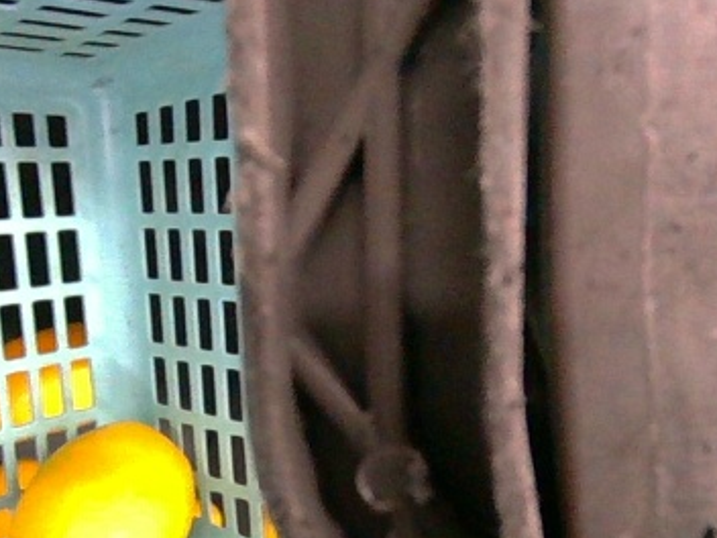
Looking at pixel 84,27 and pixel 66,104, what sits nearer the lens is pixel 84,27.
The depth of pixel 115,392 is 14.1 inches.
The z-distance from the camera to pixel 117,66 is 13.1 inches.
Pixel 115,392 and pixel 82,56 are 5.5 inches apart.
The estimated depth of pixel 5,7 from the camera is 10.0 inches.
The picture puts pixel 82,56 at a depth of 12.1 inches.
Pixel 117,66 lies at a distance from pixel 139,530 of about 7.2 inches.
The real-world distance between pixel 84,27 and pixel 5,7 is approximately 1.0 inches.
